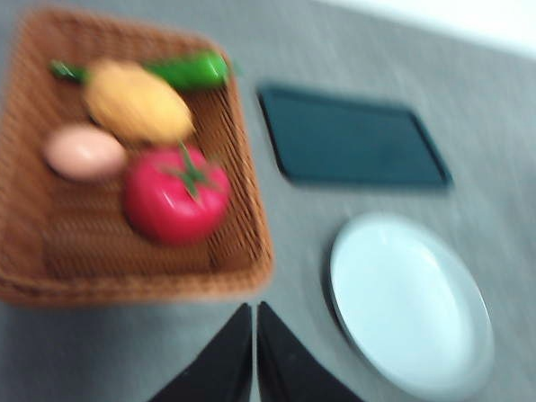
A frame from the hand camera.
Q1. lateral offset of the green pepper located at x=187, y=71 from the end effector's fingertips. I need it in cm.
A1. left: 6.7 cm

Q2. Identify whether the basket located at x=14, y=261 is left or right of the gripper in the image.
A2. left

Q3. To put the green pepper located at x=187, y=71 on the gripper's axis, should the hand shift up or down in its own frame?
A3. up

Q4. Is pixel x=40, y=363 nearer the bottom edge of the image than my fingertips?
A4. yes

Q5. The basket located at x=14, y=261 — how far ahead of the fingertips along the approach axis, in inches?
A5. ~5.3 in

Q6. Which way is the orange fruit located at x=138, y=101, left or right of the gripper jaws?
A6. left

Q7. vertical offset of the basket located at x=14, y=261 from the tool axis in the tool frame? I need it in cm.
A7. down: 5.0 cm

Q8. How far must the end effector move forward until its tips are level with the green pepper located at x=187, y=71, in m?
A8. ~0.316 m

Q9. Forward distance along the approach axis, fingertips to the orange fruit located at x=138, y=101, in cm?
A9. ~25.4 cm

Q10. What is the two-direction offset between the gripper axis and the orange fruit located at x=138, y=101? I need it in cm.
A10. left: 9.9 cm and up: 4.1 cm

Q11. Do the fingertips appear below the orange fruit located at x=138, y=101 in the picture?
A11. yes

